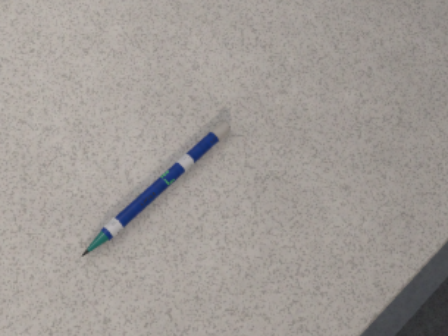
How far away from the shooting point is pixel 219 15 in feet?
1.319

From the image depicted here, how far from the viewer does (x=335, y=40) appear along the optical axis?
1.378 feet

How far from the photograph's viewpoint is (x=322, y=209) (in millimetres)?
365

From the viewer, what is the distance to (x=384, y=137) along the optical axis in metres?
0.399

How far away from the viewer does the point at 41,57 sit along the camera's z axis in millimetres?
350

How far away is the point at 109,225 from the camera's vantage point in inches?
12.33

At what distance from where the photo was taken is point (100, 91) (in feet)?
1.159

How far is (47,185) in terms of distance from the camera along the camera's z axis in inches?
12.58
